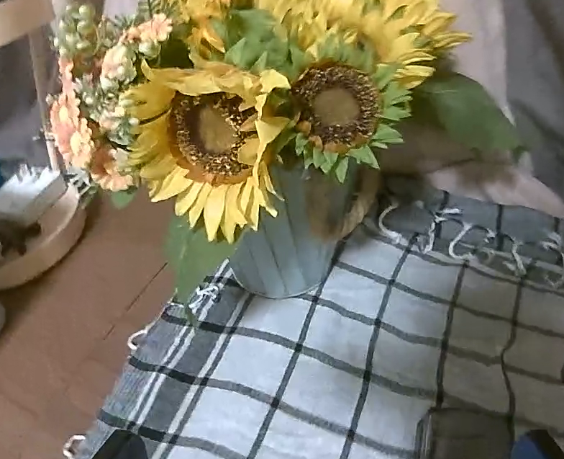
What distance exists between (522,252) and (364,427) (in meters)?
0.245

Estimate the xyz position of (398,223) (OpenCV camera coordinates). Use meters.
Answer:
(0.117, -0.008, 0.437)

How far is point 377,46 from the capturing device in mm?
249

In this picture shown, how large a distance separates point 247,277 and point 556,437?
29.0 cm

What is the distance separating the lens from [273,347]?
1.139ft

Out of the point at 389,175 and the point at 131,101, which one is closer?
the point at 131,101

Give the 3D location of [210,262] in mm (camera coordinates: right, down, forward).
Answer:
(-39, 18, 241)

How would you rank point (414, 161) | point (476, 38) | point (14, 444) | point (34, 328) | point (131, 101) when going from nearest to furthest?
point (131, 101) → point (14, 444) → point (476, 38) → point (34, 328) → point (414, 161)

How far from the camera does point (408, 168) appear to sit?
0.446 metres

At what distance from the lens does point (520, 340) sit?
0.335m

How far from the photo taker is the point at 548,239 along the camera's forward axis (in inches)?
15.40

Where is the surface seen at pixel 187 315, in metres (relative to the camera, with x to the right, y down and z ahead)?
(-0.084, 0.074, 0.380)

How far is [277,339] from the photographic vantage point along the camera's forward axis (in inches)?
13.89

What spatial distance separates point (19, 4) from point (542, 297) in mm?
548

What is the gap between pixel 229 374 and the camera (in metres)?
0.329

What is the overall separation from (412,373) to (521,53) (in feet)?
1.072

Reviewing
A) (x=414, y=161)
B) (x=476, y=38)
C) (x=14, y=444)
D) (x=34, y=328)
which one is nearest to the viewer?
(x=14, y=444)

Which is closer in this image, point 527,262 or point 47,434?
point 47,434

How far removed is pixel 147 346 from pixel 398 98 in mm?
277

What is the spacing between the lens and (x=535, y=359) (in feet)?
1.042

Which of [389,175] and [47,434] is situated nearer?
[47,434]

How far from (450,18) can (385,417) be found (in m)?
0.280

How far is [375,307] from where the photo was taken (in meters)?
0.374
